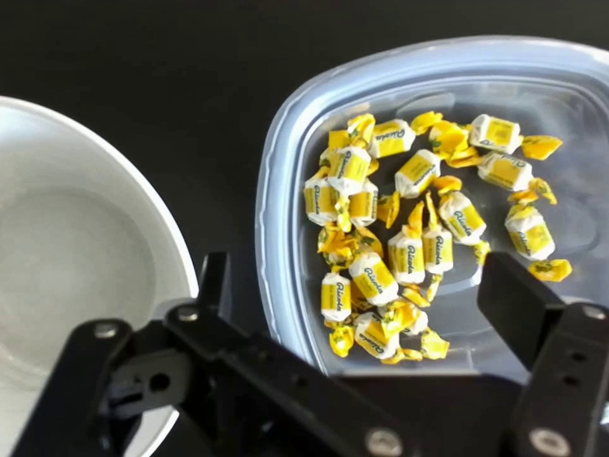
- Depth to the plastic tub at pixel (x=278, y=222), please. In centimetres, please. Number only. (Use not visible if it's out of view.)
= 20.3
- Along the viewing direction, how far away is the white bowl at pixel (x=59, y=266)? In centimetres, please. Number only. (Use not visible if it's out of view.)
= 23.2
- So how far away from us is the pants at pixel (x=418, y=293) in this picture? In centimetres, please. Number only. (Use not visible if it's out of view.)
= not visible
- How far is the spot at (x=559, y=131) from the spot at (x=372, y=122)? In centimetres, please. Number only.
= 9.1
